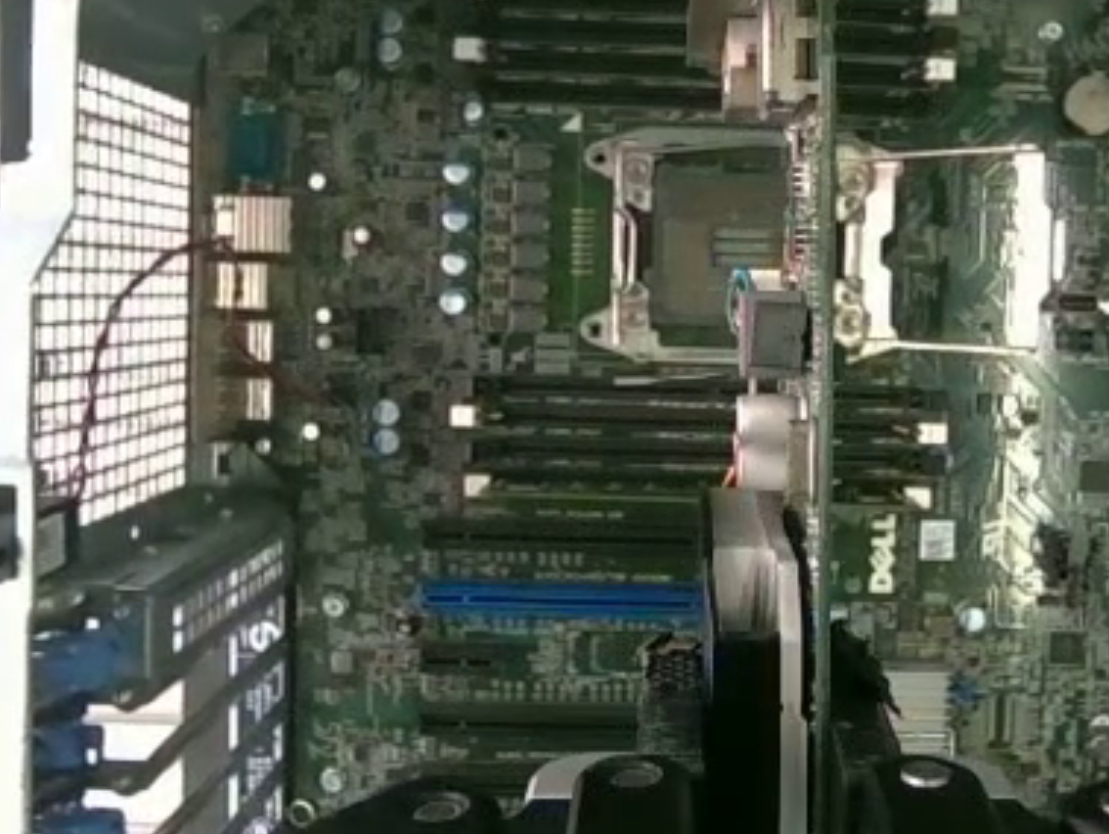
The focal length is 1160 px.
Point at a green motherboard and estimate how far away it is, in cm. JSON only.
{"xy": [488, 136], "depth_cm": 37.3}
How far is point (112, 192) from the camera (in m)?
0.287
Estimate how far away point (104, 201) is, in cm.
28.2
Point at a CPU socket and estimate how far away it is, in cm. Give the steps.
Position in the image: (696, 195)
Opposite edges: (681, 363), (686, 128)
Span in pixels = sqrt((686 - 681)^2 + (363 - 128)^2) = 235 px
Actual span ≈ 7.6 cm
Depth = focal length * actual span / span in pixels = 1160 * 7.6 / 235 = 37.5 cm
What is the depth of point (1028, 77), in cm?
37.9
